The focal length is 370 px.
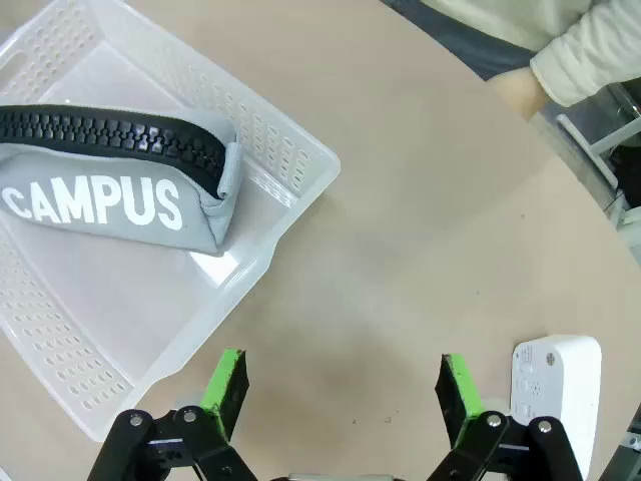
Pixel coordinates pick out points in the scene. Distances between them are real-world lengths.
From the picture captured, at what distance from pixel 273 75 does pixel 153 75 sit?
0.101 m

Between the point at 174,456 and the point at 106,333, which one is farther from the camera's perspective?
the point at 106,333

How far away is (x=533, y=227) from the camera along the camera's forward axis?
0.250 m

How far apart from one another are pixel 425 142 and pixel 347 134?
6.0 cm

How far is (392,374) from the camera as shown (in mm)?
231

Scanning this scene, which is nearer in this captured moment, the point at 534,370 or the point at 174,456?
the point at 174,456

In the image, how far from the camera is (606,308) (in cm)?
23.6

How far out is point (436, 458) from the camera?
0.224 meters

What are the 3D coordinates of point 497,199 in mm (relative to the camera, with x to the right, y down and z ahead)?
(139, -40, 254)

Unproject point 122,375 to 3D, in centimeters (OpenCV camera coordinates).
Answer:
(-14.0, 9.0, 23.1)

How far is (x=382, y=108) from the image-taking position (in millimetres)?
270

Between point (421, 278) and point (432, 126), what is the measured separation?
12.0 centimetres

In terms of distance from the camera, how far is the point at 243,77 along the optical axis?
27.9cm

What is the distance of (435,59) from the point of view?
277 millimetres

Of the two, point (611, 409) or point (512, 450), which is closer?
point (512, 450)

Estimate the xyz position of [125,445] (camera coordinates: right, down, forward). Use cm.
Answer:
(-5.1, 5.2, 7.9)

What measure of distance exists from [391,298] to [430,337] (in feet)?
0.126

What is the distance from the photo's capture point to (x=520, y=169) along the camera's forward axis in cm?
25.8

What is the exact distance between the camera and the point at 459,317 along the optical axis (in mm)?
237

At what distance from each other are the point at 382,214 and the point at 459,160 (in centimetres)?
7.9

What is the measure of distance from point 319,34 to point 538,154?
215 mm
